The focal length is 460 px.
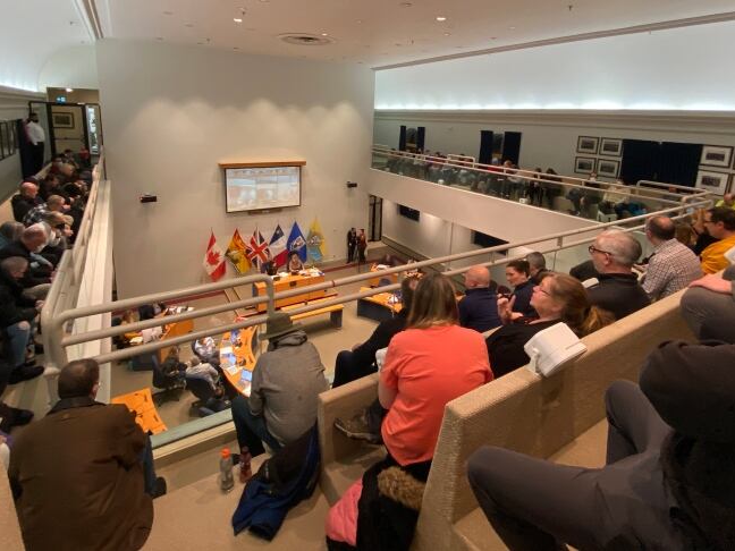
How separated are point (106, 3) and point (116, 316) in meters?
5.17

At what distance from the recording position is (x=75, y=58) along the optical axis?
595 inches

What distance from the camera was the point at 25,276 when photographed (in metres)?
4.26

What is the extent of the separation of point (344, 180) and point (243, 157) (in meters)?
3.22

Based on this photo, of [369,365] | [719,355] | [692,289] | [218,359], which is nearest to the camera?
[719,355]

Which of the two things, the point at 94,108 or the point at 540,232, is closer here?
the point at 540,232

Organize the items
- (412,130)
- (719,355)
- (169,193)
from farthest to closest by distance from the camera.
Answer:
(412,130) > (169,193) > (719,355)

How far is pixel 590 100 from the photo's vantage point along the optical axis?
443 inches

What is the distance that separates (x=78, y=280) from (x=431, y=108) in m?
15.6

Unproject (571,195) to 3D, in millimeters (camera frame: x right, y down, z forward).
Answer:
(3811, -1493, 8479)

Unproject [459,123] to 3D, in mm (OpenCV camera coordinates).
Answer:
(3145, -5169, 15528)

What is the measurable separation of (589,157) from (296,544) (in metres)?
11.7

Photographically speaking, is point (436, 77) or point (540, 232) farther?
point (436, 77)

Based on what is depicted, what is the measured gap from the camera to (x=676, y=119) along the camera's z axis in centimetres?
927

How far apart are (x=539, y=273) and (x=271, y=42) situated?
9.22m

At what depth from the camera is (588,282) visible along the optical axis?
133 inches

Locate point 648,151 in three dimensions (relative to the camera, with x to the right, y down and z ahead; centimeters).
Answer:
(628, -277, 1007)

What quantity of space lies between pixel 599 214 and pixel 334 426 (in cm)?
714

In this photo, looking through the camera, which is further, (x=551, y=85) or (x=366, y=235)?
(x=366, y=235)

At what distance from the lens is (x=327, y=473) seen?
7.96ft

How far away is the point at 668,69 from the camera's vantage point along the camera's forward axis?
953 centimetres

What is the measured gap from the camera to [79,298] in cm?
352

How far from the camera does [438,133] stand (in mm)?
16862
